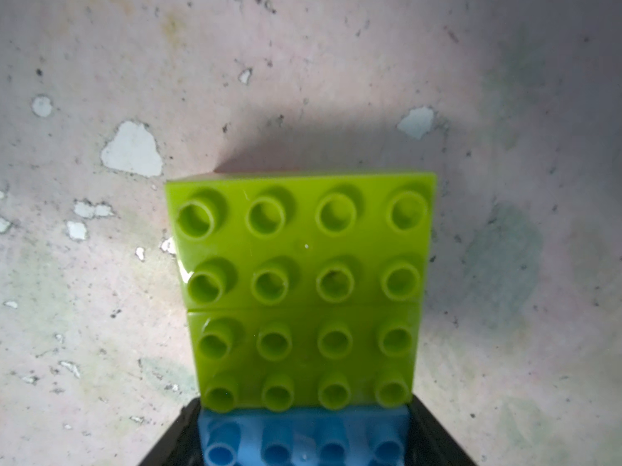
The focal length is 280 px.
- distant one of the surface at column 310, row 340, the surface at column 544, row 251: The surface at column 544, row 251
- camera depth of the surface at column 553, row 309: 0.12 m
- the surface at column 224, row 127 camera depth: 0.10 m
